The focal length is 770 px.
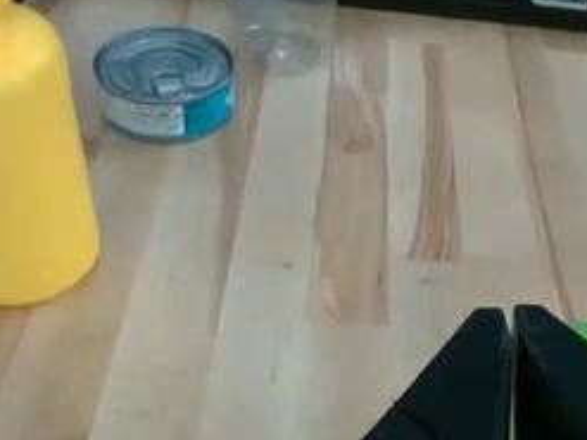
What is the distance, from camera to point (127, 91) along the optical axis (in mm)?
495

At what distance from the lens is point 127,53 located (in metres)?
0.52

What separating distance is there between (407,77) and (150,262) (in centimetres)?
24.6

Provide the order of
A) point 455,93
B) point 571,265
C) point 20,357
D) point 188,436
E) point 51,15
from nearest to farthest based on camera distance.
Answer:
point 188,436
point 20,357
point 571,265
point 455,93
point 51,15

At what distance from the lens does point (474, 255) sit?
1.454 feet

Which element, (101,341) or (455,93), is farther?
(455,93)

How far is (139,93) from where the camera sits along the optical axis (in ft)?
1.62

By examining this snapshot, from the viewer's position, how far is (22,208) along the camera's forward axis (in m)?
0.37

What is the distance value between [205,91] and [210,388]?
7.80 inches

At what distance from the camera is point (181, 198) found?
474 millimetres

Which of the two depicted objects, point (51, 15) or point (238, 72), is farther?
point (51, 15)

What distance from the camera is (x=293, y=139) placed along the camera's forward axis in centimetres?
51.8

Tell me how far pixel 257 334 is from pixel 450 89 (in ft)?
0.86

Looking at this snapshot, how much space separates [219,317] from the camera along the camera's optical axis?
411 millimetres

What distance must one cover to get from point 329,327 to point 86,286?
12.6 centimetres

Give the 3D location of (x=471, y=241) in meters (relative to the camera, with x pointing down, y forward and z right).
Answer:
(0.013, 0.453, 0.106)

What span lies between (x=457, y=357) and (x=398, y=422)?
0.053 ft

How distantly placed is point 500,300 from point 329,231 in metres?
0.11

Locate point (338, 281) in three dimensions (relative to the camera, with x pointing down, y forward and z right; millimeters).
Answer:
(34, 429, 26)

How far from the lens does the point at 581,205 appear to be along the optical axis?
478mm

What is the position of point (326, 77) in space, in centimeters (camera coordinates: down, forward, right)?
(-10.4, 57.0, 2.6)

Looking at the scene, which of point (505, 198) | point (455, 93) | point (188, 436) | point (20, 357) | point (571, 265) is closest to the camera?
point (188, 436)

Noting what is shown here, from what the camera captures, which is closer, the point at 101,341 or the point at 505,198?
the point at 101,341
